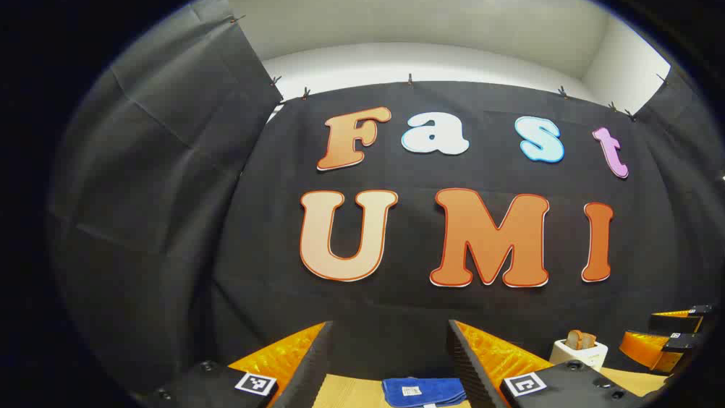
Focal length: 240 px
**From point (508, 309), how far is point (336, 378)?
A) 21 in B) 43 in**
A)

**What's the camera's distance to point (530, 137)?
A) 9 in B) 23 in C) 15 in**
B)

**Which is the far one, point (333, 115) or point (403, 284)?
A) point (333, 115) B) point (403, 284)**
A)

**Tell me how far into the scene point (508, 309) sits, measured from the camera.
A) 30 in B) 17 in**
B)

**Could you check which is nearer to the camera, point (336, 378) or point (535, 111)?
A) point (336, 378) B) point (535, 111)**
A)

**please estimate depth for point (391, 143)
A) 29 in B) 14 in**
A)

